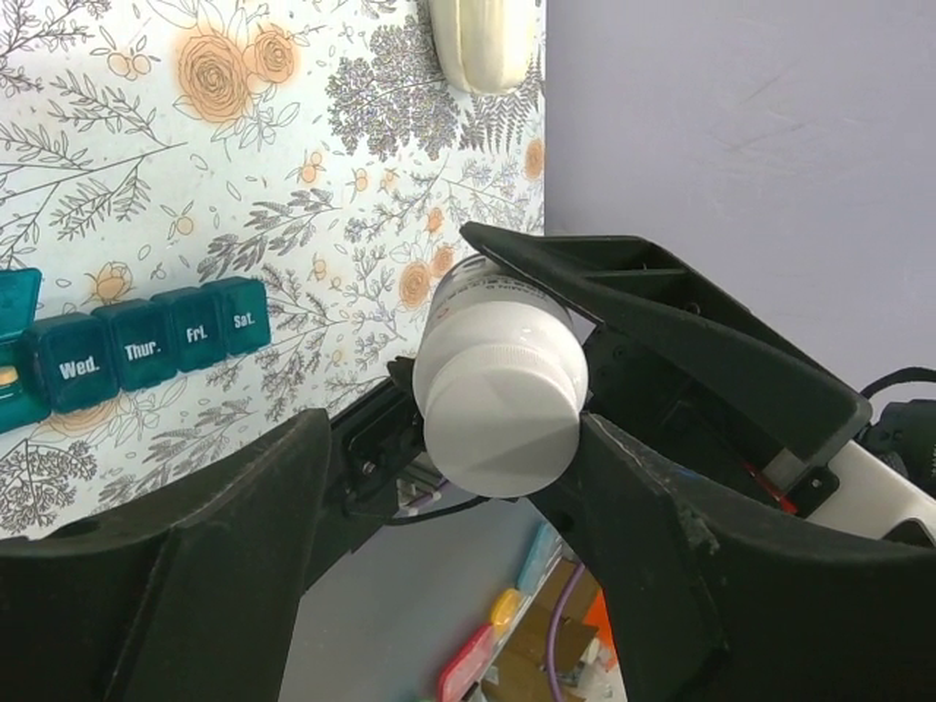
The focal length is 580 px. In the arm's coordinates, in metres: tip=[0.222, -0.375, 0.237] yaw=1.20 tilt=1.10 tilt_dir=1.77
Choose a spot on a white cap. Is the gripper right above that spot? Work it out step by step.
White cap: pixel (502, 395)
Spot straight below the gripper: (451, 425)
Error right in the picture ≈ 0.001 m
Error up in the picture ≈ 0.012 m
Picture right, in the arm's axes = (cos(yaw), sin(yaw)) = (cos(1.20), sin(1.20)) = (0.362, 0.932)
Picture up, in the arm's axes = (-sin(yaw), cos(yaw)) = (-0.932, 0.362)
Move = error right * picture right + error up * picture up = 0.001 * (0.362, 0.932) + 0.012 * (-0.932, 0.362) = (-0.011, 0.005) m
New position = tip + move = (0.222, -0.375) + (-0.011, 0.005) = (0.211, -0.370) m
Distance to move = sqrt((-0.011)^2 + 0.005^2) = 0.012 m
Lined up (within 0.02 m)? 0.012 < 0.02, so yes
